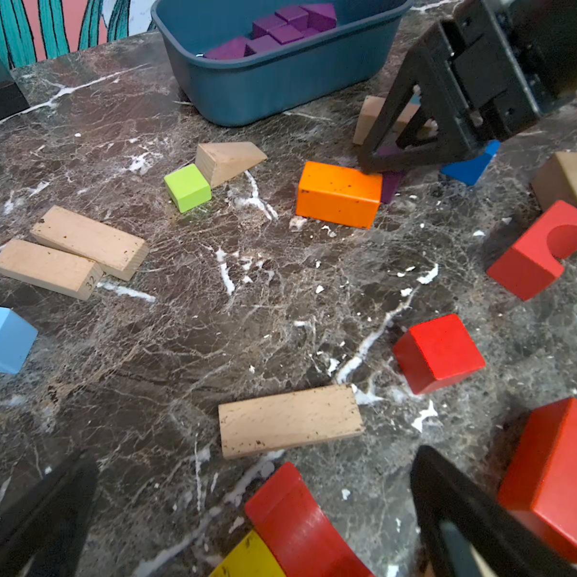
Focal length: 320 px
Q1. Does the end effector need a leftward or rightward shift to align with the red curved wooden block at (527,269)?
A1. The red curved wooden block at (527,269)? right.

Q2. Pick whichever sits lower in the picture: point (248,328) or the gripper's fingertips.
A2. In the picture, the gripper's fingertips appear lower than point (248,328).

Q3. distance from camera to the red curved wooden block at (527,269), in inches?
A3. 8.0 in or so.

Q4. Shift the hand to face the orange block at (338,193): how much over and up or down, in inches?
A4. 2.5 in to the right and 1.4 in up, roughly.

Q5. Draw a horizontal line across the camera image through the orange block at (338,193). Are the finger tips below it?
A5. Yes.

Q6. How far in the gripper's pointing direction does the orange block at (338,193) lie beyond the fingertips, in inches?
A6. 6.8 in in the pointing direction.

